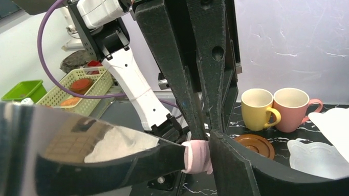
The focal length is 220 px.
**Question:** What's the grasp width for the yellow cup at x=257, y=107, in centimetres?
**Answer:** About 8.5 cm across.

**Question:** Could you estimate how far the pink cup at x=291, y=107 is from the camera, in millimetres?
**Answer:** Depth: 539 mm.

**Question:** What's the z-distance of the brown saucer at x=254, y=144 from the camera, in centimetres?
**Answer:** Roughly 56.5 cm.

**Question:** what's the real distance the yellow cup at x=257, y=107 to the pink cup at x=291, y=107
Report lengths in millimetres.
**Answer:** They're about 77 mm apart.

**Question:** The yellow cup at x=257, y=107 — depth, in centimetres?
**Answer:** Depth: 56.8 cm.

